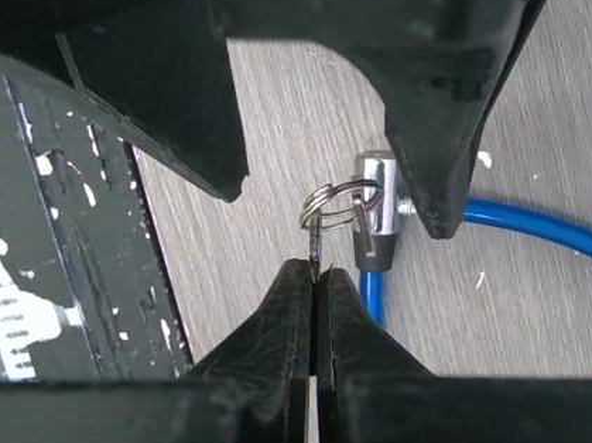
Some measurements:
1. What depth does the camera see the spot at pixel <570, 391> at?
approx. 3.4 centimetres
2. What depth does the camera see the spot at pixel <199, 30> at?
approx. 15.2 centimetres
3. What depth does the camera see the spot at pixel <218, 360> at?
approx. 8.7 centimetres
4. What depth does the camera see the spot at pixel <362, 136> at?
approx. 32.4 centimetres
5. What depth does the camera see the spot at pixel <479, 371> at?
approx. 33.3 centimetres
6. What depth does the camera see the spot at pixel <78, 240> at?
approx. 37.9 centimetres
